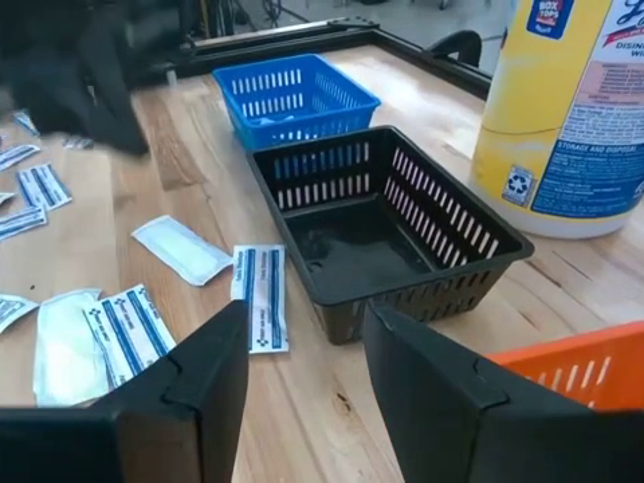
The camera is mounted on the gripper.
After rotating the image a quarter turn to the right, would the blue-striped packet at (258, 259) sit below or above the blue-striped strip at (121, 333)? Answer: below
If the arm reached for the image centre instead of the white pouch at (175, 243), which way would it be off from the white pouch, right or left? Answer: right
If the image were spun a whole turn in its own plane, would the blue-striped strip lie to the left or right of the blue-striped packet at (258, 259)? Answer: left
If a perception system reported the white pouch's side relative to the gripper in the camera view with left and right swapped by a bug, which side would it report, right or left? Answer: right
